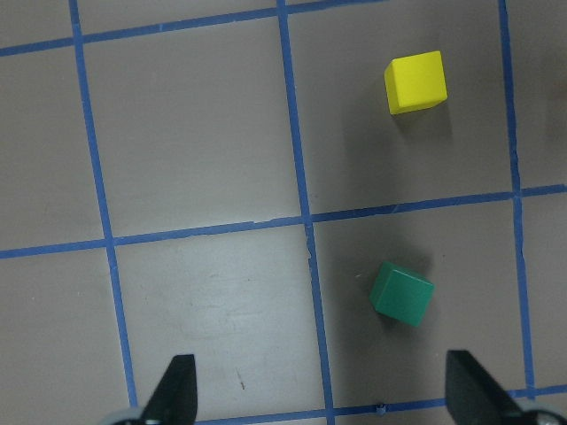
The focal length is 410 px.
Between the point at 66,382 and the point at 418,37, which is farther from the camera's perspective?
the point at 66,382

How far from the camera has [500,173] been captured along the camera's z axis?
46.9 centimetres

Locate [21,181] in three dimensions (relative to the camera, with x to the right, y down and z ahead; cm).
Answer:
(-31.6, -4.0, 49.1)

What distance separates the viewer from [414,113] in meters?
0.467

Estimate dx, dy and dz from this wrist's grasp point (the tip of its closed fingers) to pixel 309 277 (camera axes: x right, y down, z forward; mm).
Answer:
(16, 18, 327)

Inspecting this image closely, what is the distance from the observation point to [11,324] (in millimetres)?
507

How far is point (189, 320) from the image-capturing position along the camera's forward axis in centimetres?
49.7

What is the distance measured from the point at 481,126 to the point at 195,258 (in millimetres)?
364

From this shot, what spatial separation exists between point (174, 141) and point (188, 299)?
0.189m

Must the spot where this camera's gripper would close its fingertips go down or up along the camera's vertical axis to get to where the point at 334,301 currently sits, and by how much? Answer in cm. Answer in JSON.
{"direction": "down", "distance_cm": 4.6}

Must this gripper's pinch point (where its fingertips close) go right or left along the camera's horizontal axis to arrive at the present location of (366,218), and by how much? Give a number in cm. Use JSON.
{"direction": "right", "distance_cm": 8.1}

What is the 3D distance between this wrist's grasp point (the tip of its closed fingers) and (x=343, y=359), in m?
0.358

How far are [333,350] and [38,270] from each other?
0.371 m

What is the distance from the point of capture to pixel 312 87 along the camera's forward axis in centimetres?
46.8

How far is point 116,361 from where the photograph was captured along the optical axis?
50.5 centimetres

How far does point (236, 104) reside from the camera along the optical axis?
1.553ft

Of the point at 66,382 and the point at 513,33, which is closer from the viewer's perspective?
the point at 513,33

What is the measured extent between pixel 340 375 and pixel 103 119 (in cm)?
41.5

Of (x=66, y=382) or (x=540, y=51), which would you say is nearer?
(x=540, y=51)

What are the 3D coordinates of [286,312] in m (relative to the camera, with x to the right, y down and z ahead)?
(0.001, 0.117, 0.492)

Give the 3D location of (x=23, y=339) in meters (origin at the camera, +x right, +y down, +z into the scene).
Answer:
(-0.325, 0.156, 0.508)

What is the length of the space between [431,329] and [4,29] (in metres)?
0.612

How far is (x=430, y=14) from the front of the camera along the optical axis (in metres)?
0.457

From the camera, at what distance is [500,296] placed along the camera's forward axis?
18.91 inches

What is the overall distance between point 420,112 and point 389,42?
3.41 inches
